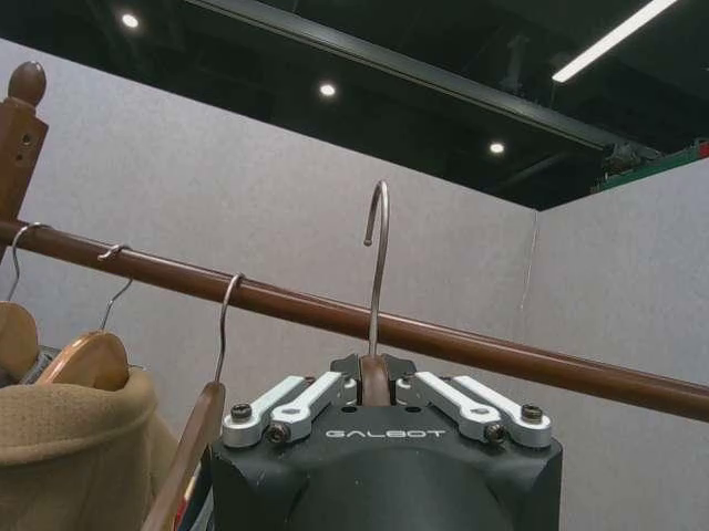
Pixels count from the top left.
Query: What distance is the point at (130, 309) from the camera at, in centimetres? Tell me briefly.
Result: 179 centimeters.
Query: So how much further back is the point at (298, 89) than the point at (180, 180), then, in centimetres? Tell me briefly.
Result: Just about 146 centimeters.
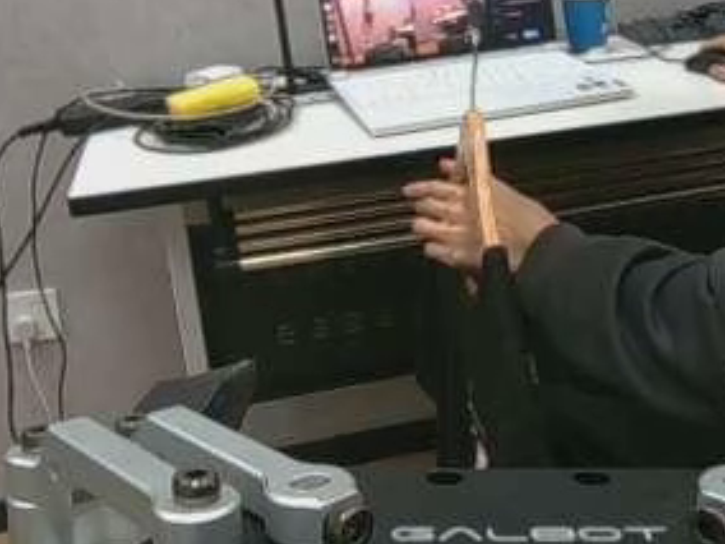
Query: What distance is the point at (26, 282) from the camera at, in centimetres? Tell me briefly.
Result: 169 centimeters.
Query: So how much further back is the point at (121, 203) than the point at (511, 351), then, in centimetres? Tell me briefly.
Result: Just about 38 centimeters.
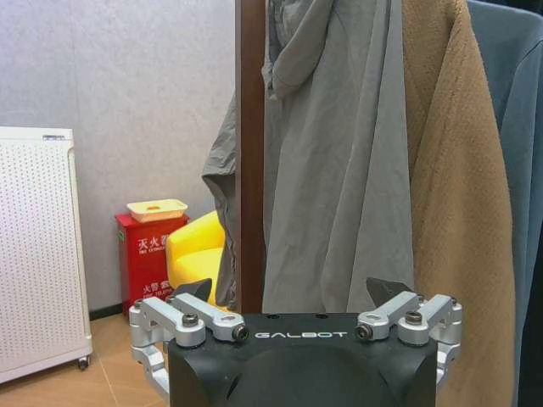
Query: What distance is the point at (171, 161) from the camera at, in centimetres? Tell me briefly.
Result: 205 centimeters.
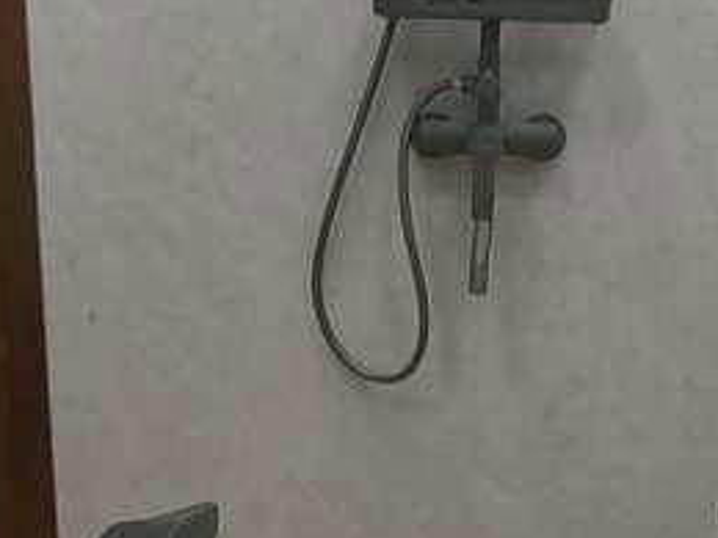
Query: What distance is the point at (307, 180) from the camera at, in centimetres? Tell me briefly.
Result: 145 centimeters.
